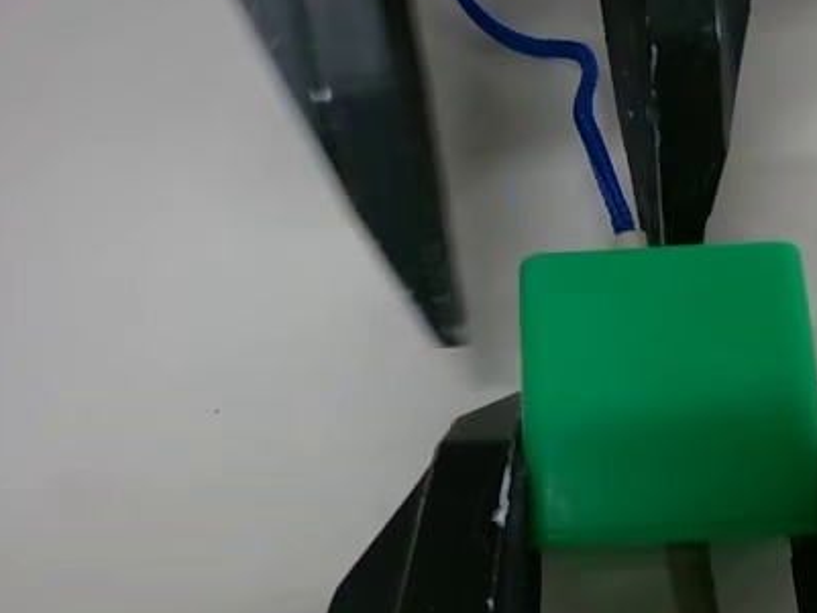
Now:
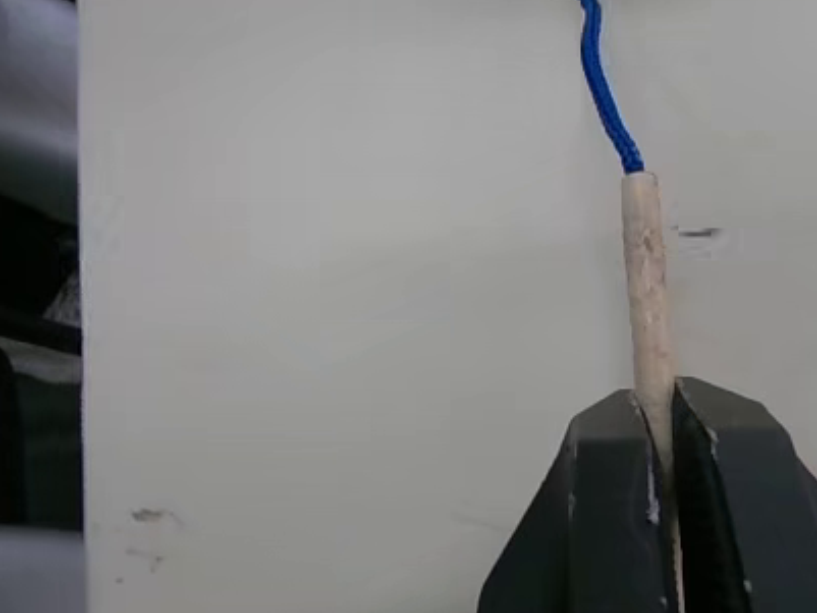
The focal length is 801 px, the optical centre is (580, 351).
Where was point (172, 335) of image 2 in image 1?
[42, 457]
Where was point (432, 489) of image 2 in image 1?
out of view
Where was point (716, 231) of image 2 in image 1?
hidden
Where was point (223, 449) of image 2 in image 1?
[87, 605]
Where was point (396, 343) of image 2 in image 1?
[296, 478]
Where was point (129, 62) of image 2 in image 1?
[27, 117]
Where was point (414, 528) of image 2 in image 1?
out of view
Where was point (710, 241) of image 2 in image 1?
hidden
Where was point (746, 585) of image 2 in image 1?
on the gripper
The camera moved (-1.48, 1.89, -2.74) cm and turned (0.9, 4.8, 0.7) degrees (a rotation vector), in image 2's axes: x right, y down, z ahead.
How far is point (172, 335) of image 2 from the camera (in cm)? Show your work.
In image 1: (42, 457)
Lens distortion: too large to triangulate
Depth ≈ 12.4 cm
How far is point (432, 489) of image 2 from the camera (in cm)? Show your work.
In image 1: out of view, so can't triangulate
Depth ≈ 11.5 cm
